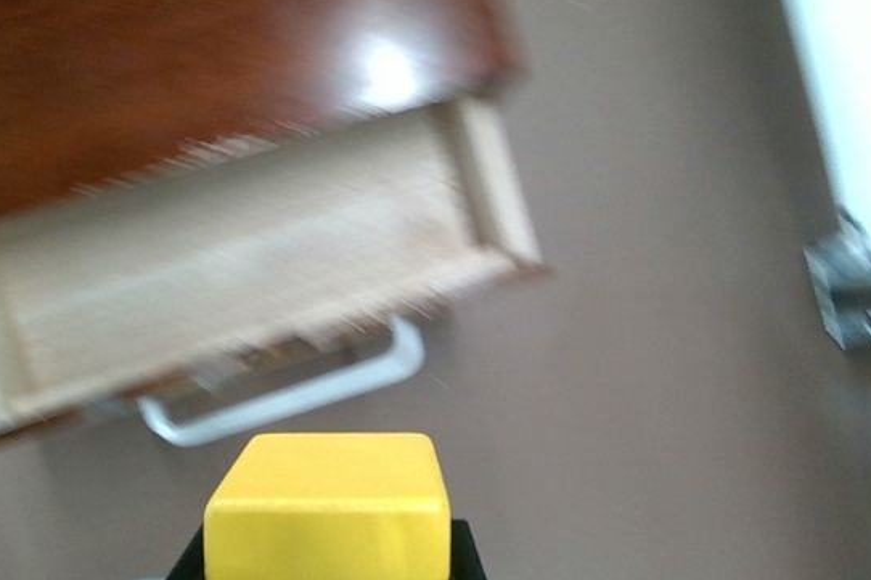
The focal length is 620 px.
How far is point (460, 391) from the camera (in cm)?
54.0
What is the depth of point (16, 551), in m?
0.505
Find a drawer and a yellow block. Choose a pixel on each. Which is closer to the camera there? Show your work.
Drawer: pixel (246, 248), depth ≈ 40.1 cm
Yellow block: pixel (325, 524), depth ≈ 12.8 cm
Comparison: 12.8 < 40.1
Closer: yellow block
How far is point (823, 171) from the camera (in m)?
0.573
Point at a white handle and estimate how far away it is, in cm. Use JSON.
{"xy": [394, 365], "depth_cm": 53.0}
